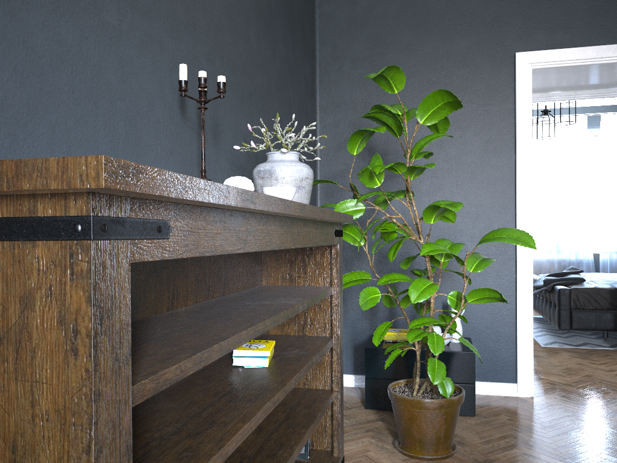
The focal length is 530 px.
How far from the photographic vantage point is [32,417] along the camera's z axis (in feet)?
2.29

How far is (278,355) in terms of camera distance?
206 cm

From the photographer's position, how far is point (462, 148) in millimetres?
3649

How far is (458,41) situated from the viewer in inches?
144

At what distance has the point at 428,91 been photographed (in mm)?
3697

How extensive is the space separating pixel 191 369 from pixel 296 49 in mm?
2752

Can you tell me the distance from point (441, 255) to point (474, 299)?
26 cm

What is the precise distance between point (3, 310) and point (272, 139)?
223 centimetres

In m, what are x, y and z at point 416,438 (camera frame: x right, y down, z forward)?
(0.51, 0.95, 2.56)

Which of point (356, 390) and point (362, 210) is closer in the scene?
point (362, 210)

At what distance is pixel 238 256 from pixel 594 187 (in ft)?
24.3

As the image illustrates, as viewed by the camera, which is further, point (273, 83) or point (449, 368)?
point (449, 368)

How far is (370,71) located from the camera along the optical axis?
149 inches

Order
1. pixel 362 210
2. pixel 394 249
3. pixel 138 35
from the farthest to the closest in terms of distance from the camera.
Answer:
pixel 362 210 > pixel 394 249 > pixel 138 35

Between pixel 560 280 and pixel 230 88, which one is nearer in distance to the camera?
pixel 230 88

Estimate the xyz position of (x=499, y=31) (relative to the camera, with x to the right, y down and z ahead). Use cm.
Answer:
(128, -140, 359)

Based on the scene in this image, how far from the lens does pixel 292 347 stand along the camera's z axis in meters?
2.21

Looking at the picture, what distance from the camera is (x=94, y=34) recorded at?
4.48 ft

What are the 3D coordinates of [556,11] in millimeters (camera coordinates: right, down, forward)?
(1627, -1501, 3505)

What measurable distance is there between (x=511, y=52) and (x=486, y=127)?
1.70 ft

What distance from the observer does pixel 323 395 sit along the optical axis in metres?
2.36

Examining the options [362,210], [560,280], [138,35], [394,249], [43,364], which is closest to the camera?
[43,364]

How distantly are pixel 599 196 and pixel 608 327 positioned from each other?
365cm
